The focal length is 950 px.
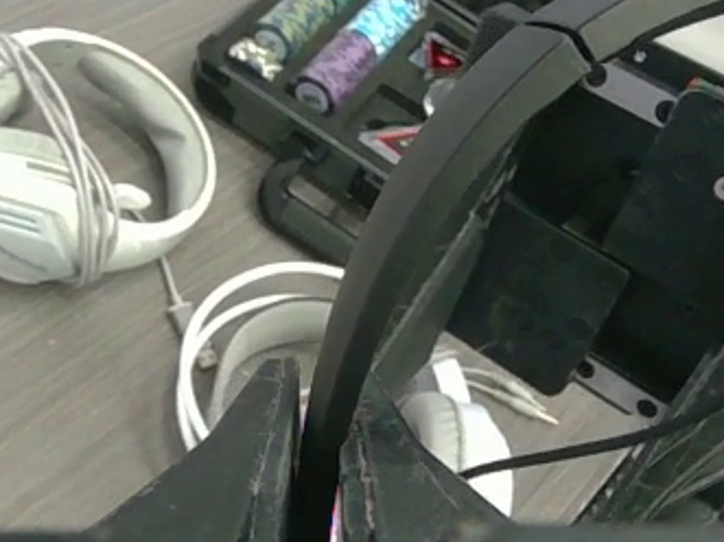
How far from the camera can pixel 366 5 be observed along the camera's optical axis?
0.757 meters

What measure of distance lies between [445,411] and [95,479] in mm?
204

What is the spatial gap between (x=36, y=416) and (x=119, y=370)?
0.058 m

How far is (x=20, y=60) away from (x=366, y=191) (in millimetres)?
251

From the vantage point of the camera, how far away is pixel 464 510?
0.285ft

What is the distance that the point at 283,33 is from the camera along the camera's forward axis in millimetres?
708

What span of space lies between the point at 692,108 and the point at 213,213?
0.490m

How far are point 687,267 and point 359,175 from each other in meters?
0.461

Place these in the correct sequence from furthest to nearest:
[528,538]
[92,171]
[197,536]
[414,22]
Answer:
[414,22]
[92,171]
[197,536]
[528,538]

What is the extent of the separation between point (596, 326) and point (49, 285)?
1.416 ft

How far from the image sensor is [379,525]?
8.1cm

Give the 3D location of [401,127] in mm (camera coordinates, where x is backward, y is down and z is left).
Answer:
(-714, -108, -29)

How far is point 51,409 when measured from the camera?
551 millimetres

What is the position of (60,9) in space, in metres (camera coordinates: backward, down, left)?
(-0.728, -0.205, 0.237)

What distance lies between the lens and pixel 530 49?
10.4 centimetres

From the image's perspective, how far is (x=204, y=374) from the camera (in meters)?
0.601

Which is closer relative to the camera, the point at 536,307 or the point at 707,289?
the point at 707,289

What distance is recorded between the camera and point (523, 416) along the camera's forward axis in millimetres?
666

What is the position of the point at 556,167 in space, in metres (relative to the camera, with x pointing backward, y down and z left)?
(-0.249, -0.027, -0.051)

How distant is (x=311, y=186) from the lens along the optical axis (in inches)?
27.54

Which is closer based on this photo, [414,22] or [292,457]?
[292,457]

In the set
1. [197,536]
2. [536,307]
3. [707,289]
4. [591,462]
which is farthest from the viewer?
[591,462]

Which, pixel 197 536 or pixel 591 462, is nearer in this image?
pixel 197 536
